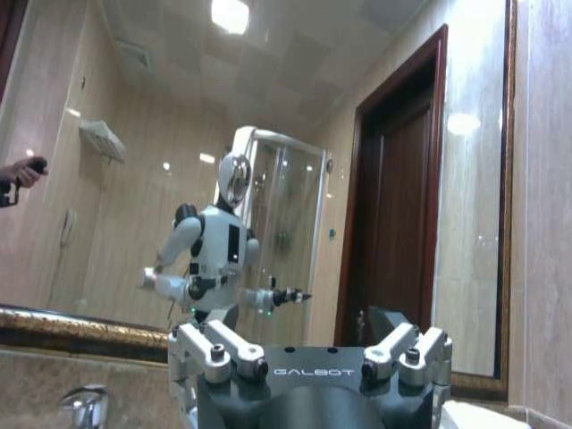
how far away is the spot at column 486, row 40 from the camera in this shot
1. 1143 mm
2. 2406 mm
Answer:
1
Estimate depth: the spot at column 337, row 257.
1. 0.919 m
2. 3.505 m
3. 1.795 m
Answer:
3
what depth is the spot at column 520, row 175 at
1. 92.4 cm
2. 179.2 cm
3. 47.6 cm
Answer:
1
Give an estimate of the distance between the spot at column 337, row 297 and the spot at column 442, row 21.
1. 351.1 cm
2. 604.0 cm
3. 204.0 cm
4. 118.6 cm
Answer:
4
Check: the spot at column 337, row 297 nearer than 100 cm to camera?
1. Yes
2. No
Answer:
2
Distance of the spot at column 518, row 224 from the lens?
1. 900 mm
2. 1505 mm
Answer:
1
